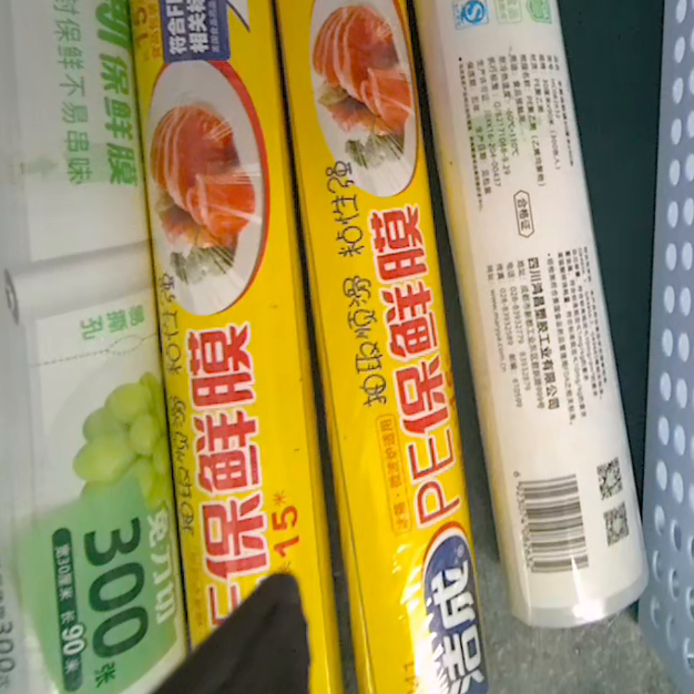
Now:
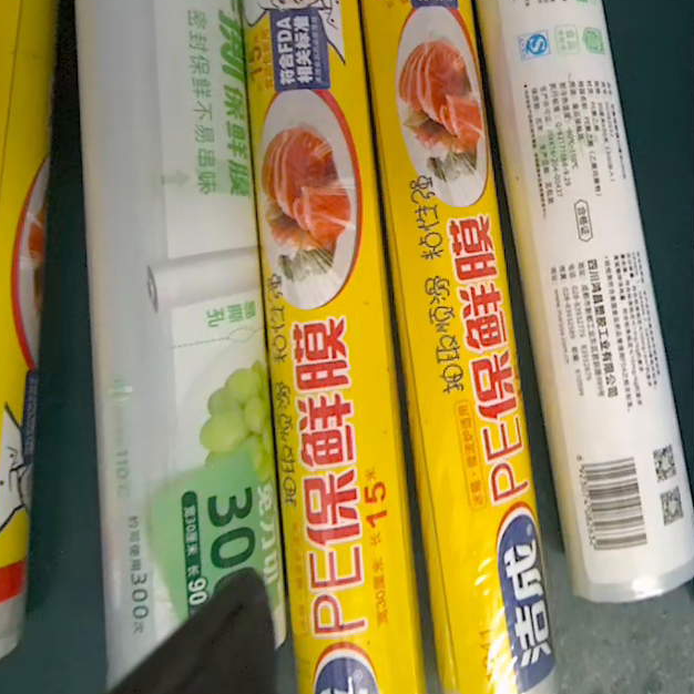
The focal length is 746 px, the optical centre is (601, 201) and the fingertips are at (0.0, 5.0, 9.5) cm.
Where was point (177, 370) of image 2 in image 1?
[44, 391]
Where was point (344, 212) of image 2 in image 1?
[247, 203]
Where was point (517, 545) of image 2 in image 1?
[446, 570]
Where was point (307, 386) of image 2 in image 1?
[205, 402]
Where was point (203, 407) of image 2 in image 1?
[77, 432]
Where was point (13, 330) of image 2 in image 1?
out of view
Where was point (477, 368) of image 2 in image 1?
[402, 378]
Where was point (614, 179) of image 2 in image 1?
[560, 167]
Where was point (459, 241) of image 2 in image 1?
[382, 235]
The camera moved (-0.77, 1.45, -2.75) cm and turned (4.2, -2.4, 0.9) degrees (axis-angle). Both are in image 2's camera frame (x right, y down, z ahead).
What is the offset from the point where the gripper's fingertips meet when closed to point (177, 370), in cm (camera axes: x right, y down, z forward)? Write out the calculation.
Same point in image 1: (44, 391)
Lens distortion: small
Without the rotation = (44, 391) rotated by (-4.2, 2.4, -0.9) degrees = (83, 452)
Disparity in x = 83 − 177 = -94 px
Pixels from centre = 83 − 601 = -518 px
Depth = (focal length × move right − pixels from centre × move ahead) / disparity = (746 × (-0.77) − (-518) × (-2.75)) / (-94) = (-574.42 − 1424.5) / (-94) = -1998.92 / (-94) = 21.3 cm
Right of the camera ≈ -12.1 cm
Down from the camera ≈ 4.5 cm
Offset = (right, down, depth) − fingertips = (-12.1, 4.5, 21.3) − (0.0, 5.0, 9.5) = (-12.1, -0.5, 11.8) cm
Between the fingers? no
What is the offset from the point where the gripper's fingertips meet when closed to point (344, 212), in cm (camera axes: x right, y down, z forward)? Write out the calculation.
Same point in image 1: (247, 203)
Lens distortion: small
Without the rotation = (247, 203) rotated by (-4.2, 2.4, -0.9) degrees = (284, 262)
Disparity in x = 284 − 344 = -60 px
Pixels from centre = 284 − 601 = -317 px
Depth = (focal length × move right − pixels from centre × move ahead) / disparity = (746 × (-0.77) − (-317) × (-2.75)) / (-60) = (-574.42 − 871.75) / (-60) = -1446.17 / (-60) = 24.1 cm
Right of the camera = (x − centre x) × depth / focal length = (344 − 601) × 24.1 / 746 = -8.3 cm
Down from the camera = (y − centre y) × depth / focal length = (212 − 201) × 24.1 / 746 = 0.4 cm
Offset = (right, down, depth) − fingertips = (-8.3, 0.4, 24.1) − (0.0, 5.0, 9.5) = (-8.3, -4.6, 14.6) cm
Between the fingers? no
